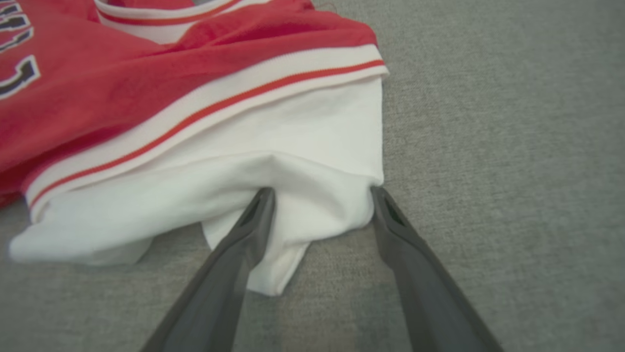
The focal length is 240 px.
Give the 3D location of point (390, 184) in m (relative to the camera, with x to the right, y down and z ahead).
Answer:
(0.032, 0.004, 0.096)

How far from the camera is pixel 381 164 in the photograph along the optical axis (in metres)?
0.098

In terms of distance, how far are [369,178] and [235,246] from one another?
56mm

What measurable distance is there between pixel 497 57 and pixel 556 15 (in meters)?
0.060

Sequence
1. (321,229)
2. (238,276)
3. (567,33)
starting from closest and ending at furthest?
1. (238,276)
2. (321,229)
3. (567,33)

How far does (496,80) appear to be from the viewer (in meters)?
0.111

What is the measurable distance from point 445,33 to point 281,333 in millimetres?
161

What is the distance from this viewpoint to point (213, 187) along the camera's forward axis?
0.089 meters

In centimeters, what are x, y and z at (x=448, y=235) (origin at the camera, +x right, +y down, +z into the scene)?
(5.0, 2.2, 8.6)

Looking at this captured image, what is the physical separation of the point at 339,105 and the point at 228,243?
0.231 feet

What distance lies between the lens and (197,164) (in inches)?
3.60

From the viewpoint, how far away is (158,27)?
0.378 feet

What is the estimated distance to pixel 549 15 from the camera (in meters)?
0.129

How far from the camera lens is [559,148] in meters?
0.095

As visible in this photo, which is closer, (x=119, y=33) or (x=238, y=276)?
(x=238, y=276)

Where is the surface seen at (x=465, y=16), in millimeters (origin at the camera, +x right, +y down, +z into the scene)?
(88, -91, 132)

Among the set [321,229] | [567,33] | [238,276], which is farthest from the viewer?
[567,33]

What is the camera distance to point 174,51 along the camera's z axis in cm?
10.2

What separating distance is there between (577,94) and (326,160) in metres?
0.123

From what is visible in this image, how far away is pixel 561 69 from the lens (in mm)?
111

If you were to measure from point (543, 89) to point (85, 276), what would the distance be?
0.709 ft

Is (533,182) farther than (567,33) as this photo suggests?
No
